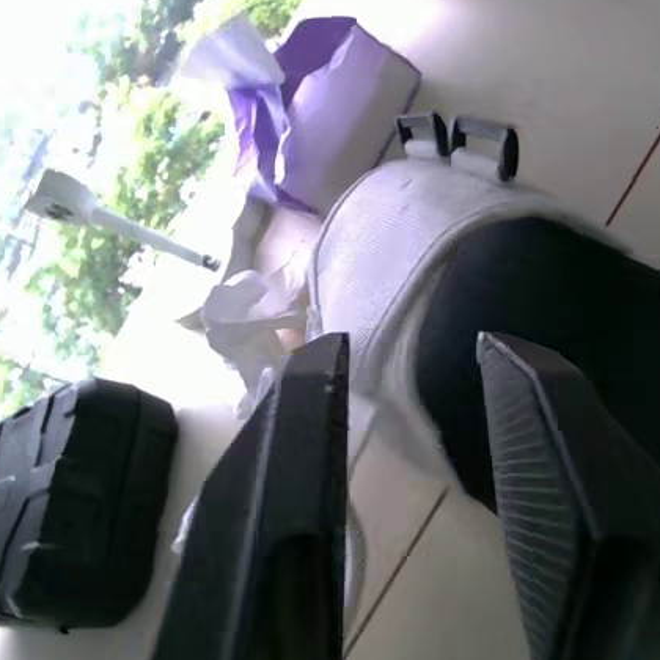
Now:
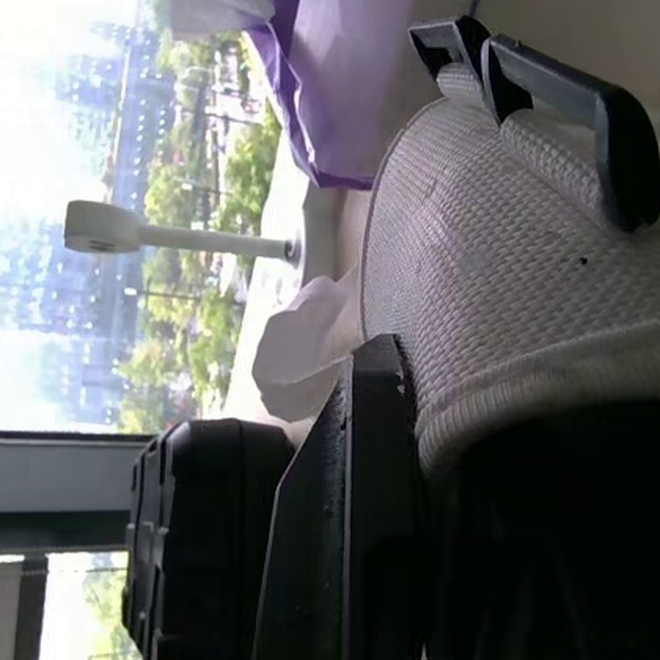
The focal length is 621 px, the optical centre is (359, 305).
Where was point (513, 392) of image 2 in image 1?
[467, 221]
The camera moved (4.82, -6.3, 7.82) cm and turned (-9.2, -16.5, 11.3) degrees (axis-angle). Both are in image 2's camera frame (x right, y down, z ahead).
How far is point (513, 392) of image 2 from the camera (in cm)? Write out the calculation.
In image 1: (467, 221)
Lens distortion: small
Corrected for the turn = (467, 221) rotated by (9.2, 16.5, -11.3) degrees = (642, 61)
Shift in y = 61 - 392 = -331 px
Pixels from centre = 61 - 305 = -244 px
Depth = (focal length * move down - pixels from centre * move ahead) / shift = (621 * (-6.3) - (-244) * 7.82) / (-331) = (-3912.3 - (-1908.08)) / (-331) = -2004.22 / (-331) = 6.1 cm
